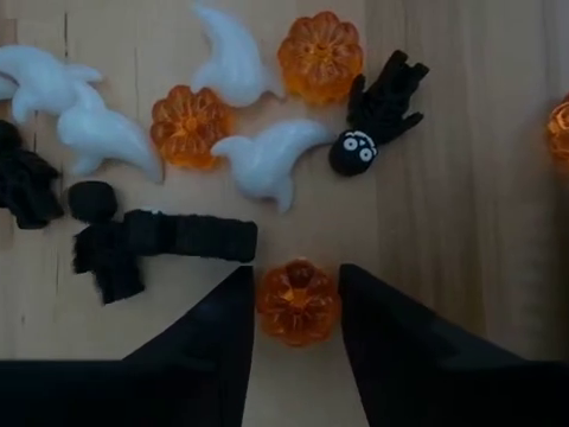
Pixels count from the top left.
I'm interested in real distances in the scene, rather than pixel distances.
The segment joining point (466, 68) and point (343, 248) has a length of 6.1 centimeters.
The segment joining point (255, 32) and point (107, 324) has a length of 9.5 centimeters.
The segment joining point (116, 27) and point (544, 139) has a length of 12.7 centimeters.
